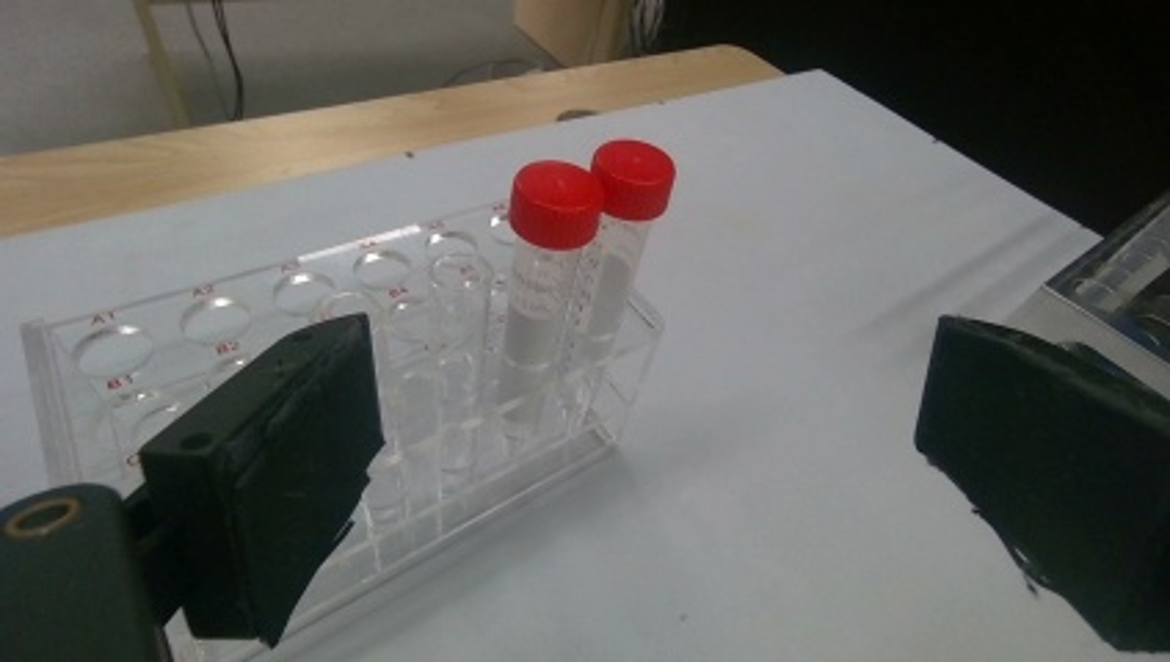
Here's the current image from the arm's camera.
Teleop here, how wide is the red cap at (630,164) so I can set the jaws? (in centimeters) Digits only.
1.7
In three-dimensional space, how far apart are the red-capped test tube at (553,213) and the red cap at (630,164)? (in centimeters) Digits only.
2.8
